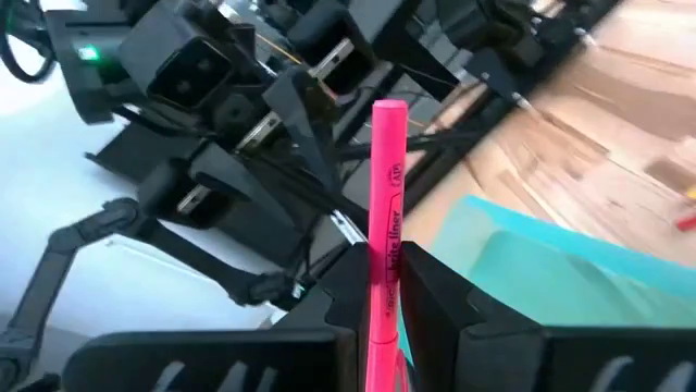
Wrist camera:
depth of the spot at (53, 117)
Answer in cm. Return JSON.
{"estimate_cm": 266.1}
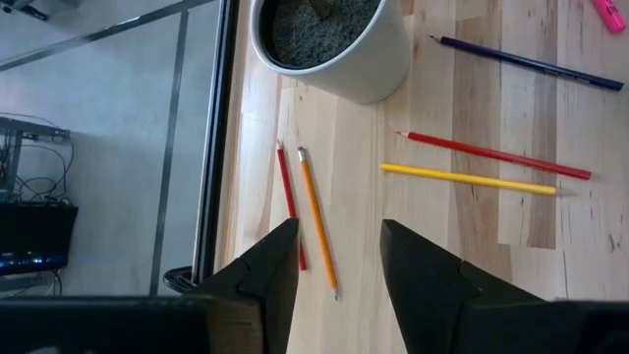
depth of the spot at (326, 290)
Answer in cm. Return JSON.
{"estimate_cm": 37.8}
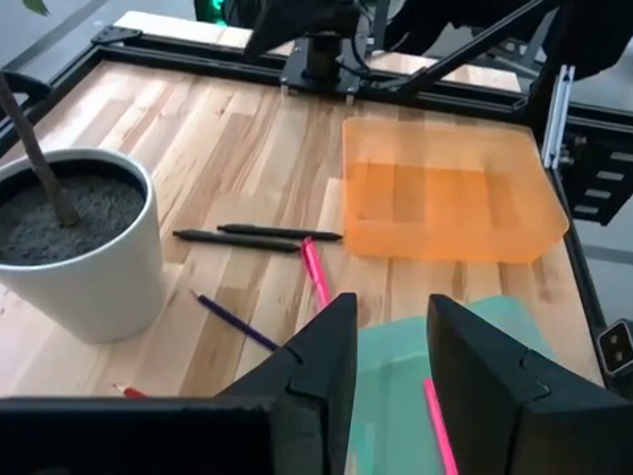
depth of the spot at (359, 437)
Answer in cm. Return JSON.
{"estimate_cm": 36.6}
